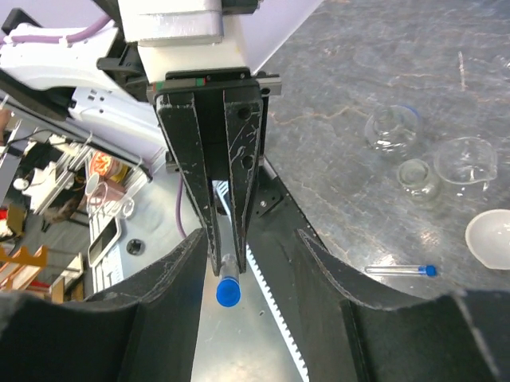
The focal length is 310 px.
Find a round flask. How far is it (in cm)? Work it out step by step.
Location: (392, 127)
Edge pixels: (364, 128), (421, 128)
Size in pixels = 421 - 364 = 57 px
True size ≈ 8.1 cm
Distance from the camera = focal length * true size / size in pixels = 310 * 8.1 / 57 = 44.1 cm
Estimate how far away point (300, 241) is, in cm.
12.5
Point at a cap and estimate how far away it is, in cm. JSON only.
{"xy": [228, 292], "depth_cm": 16.3}
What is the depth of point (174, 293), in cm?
8.3
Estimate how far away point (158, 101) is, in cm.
17.1
